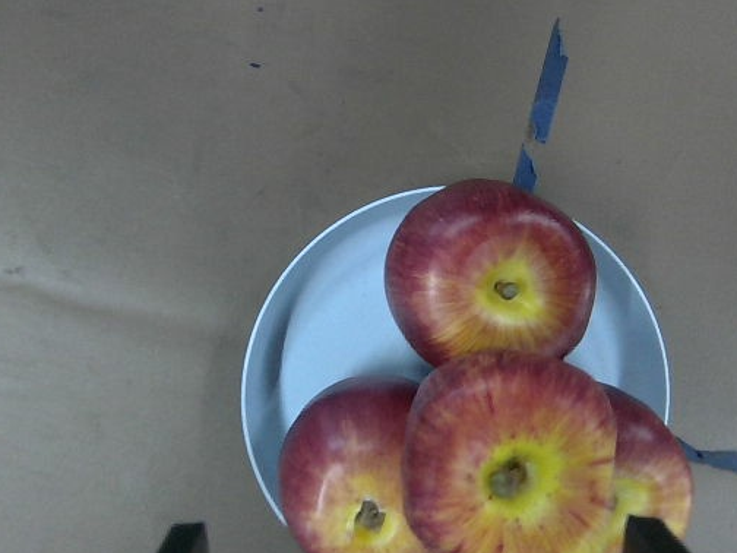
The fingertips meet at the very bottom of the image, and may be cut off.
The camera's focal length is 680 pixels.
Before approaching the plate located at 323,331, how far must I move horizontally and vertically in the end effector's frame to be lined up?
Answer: 30 millimeters to the left and 26 millimeters up
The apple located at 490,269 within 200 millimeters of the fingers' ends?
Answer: yes
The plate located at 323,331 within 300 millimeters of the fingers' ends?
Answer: yes
